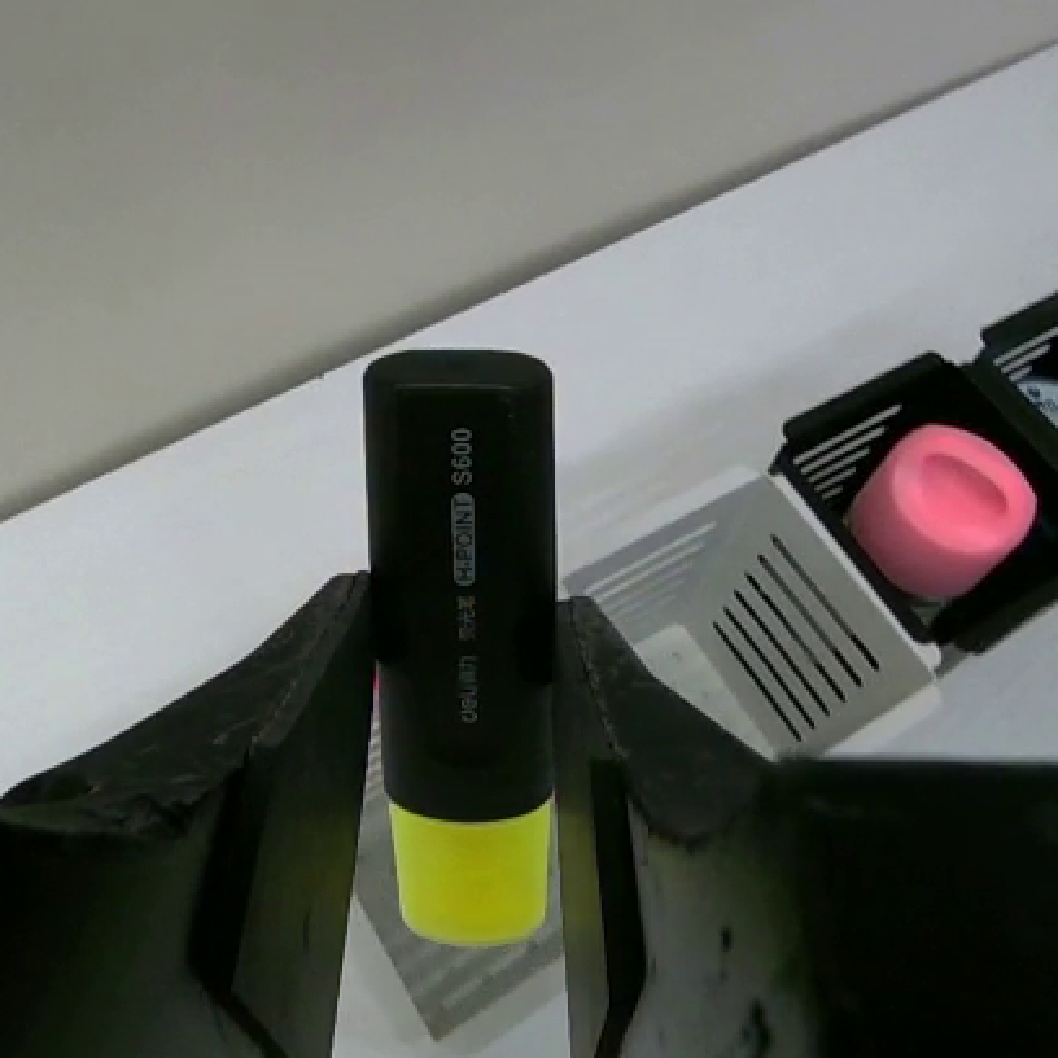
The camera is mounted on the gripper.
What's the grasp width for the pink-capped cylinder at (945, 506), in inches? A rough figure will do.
2 in

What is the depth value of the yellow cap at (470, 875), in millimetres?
156 mm

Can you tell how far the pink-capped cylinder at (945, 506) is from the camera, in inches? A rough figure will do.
11 in

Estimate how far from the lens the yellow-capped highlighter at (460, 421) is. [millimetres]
132 mm

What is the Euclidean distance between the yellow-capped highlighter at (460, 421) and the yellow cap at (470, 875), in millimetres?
72 mm

